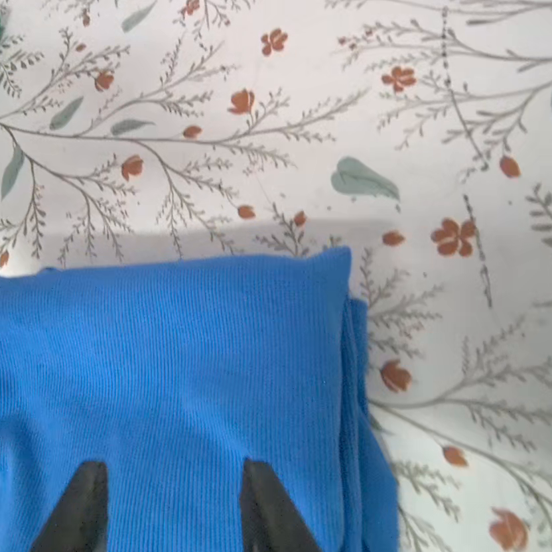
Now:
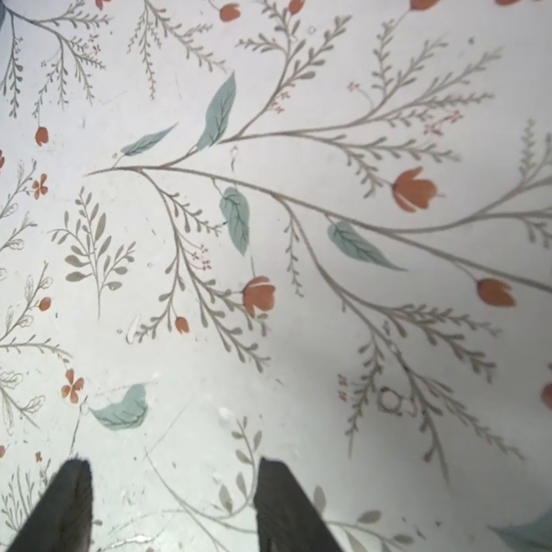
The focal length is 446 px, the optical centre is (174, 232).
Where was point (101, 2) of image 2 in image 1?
[127, 175]
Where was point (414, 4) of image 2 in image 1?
[385, 241]
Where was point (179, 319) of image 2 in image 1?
hidden
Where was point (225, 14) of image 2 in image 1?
[242, 213]
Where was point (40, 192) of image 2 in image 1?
hidden
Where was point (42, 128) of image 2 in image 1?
hidden
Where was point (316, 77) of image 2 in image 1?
hidden
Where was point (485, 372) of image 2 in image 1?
[453, 514]
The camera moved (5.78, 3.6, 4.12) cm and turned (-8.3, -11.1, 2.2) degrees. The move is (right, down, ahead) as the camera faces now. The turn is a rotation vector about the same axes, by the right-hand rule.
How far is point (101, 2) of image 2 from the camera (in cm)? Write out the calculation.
Match in image 1: (127, 175)
Lens distortion: small, but non-square pixels can throw off triangulation
Estimated depth ~ 22.2 cm
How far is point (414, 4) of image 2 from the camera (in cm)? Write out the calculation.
Match in image 1: (385, 241)
Lens distortion: small, but non-square pixels can throw off triangulation
Estimated depth ~ 13.4 cm
